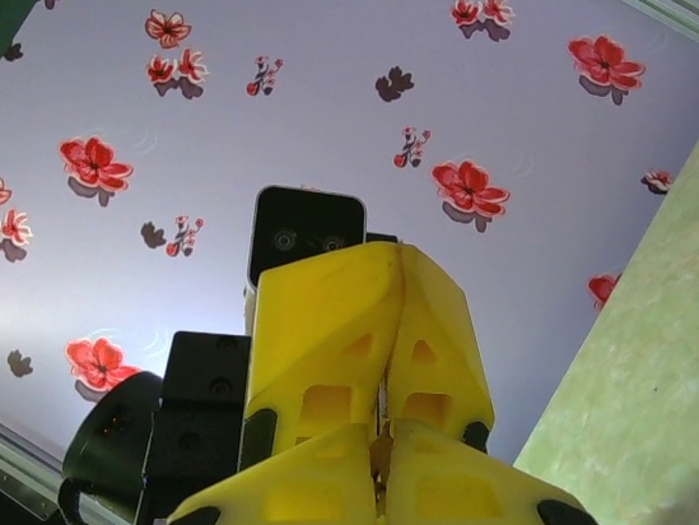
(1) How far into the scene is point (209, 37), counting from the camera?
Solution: 29.4 in
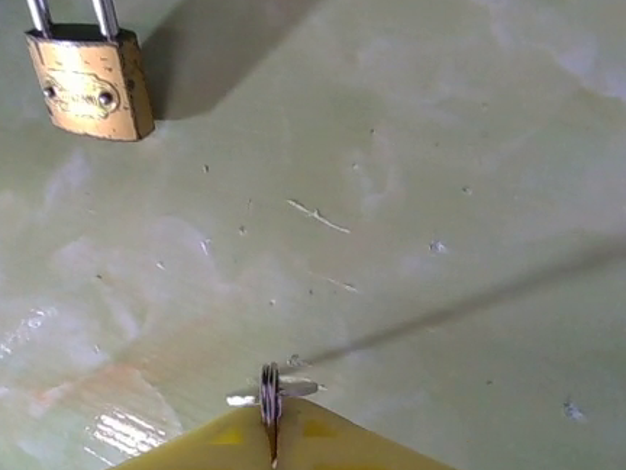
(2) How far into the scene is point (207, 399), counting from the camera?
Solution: 5.1 in
